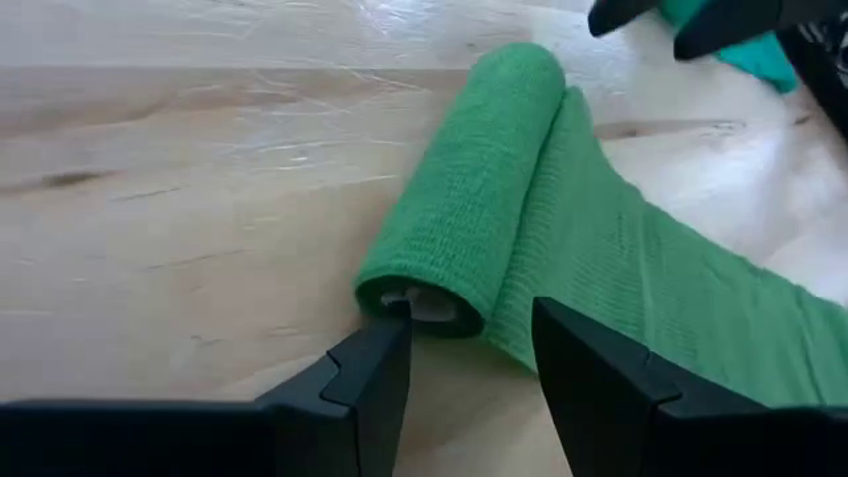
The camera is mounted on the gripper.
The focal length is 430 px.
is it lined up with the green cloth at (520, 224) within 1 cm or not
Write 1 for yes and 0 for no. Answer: 0
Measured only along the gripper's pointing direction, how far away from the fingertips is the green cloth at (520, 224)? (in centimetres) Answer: 3.1
